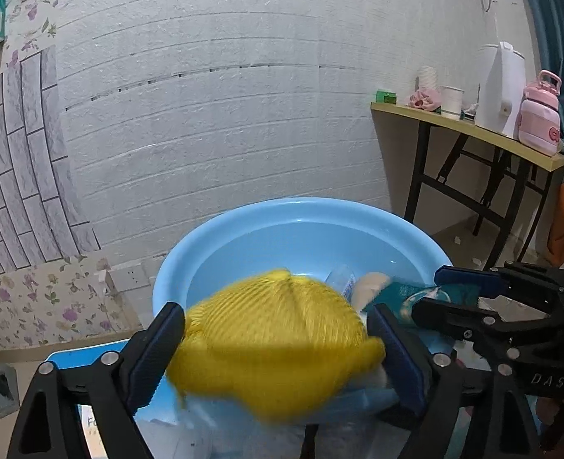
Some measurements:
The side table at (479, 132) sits 41.0 cm from the camera.
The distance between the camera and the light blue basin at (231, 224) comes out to 28.2 cm.
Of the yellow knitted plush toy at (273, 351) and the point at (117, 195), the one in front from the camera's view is the yellow knitted plush toy at (273, 351).
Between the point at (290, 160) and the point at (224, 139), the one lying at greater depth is the point at (290, 160).
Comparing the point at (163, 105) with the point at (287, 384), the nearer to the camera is the point at (287, 384).
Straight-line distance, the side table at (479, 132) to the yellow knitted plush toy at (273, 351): 61.2 cm.
